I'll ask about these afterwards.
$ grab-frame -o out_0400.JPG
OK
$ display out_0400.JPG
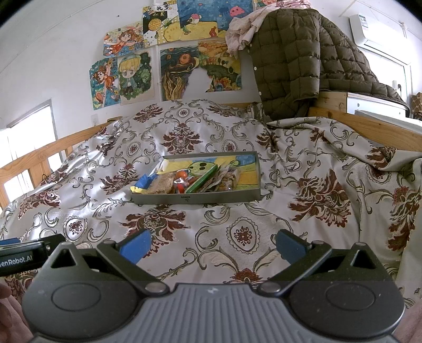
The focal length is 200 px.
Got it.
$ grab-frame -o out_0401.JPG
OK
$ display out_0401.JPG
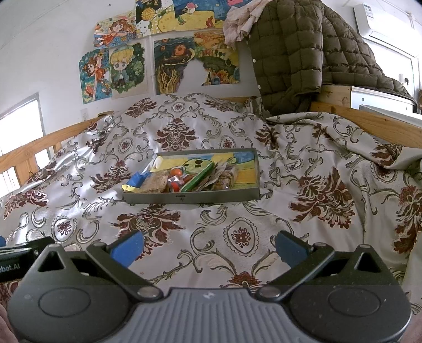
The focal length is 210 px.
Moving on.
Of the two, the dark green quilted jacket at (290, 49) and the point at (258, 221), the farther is the dark green quilted jacket at (290, 49).
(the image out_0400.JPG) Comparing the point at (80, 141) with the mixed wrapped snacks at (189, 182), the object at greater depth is the point at (80, 141).
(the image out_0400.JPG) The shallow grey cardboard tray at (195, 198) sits 48.2 cm from the camera.
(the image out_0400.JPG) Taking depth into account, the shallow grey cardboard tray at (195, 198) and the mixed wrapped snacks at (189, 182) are 6.3 cm apart.
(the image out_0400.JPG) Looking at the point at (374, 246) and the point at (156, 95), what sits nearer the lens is the point at (374, 246).
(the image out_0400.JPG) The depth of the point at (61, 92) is 110.7 cm.
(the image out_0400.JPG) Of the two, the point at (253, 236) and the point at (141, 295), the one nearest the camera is the point at (141, 295).
